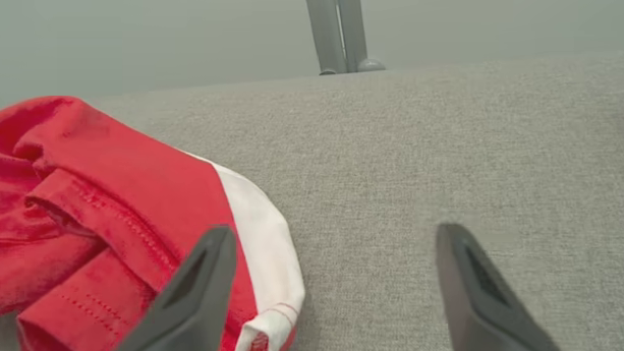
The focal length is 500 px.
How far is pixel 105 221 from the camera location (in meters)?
0.190

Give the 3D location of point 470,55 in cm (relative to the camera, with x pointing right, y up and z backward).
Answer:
(20.2, 15.1, -64.4)

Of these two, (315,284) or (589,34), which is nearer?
(315,284)

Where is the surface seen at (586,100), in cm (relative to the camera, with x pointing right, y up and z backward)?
(16.3, 4.4, -29.6)

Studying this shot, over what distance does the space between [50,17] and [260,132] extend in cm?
55.2

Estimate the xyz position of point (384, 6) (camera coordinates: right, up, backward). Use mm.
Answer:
(90, 208, -631)

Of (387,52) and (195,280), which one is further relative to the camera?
(387,52)

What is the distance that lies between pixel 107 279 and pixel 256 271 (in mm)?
54

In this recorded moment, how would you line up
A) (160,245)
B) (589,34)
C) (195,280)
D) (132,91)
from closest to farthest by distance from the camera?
(195,280) < (160,245) < (589,34) < (132,91)

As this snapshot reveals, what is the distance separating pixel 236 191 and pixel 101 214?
5.9 cm

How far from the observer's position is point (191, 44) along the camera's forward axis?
70.1 centimetres

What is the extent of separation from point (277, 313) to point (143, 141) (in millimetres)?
115

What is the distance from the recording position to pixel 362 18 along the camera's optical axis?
0.644 meters

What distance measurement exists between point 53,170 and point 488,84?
0.262 m

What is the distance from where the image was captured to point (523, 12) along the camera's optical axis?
603 millimetres

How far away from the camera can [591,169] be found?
0.800 feet

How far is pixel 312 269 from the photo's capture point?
22.2cm

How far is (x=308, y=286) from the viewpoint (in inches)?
8.44

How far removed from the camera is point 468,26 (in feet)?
2.050

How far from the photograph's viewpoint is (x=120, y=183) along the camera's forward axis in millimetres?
203

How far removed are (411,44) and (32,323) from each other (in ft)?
1.892

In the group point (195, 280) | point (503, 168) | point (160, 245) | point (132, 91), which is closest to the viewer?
point (195, 280)

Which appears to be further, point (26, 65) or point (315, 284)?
point (26, 65)
